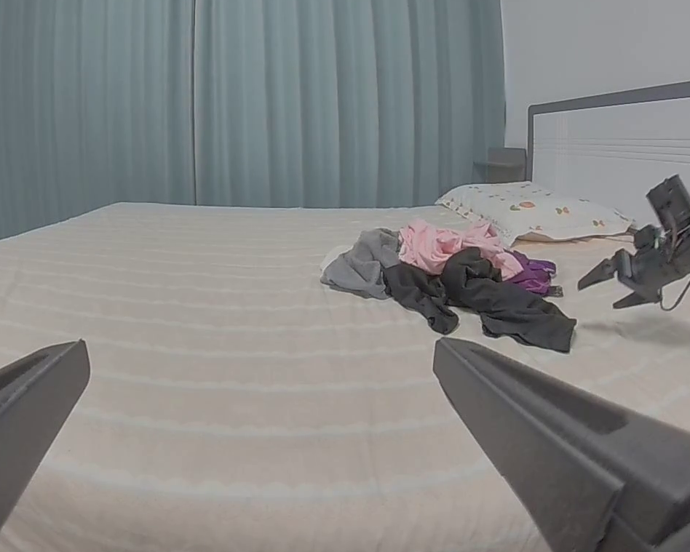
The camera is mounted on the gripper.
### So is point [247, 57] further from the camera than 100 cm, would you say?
Yes

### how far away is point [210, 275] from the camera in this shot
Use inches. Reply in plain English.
Seen from the camera, point [210, 275] lies at a depth of 31.5 in.

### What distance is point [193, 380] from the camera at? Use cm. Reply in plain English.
The distance from the camera to point [193, 380] is 46.2 cm.

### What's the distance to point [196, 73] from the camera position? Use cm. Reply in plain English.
From the viewpoint of this photo, point [196, 73] is 166.6 cm away.

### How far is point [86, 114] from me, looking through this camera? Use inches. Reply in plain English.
The distance between the lens and point [86, 114] is 66.1 in.

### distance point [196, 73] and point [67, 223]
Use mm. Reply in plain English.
As the crow flies, point [196, 73] to point [67, 223] is 1076 mm.

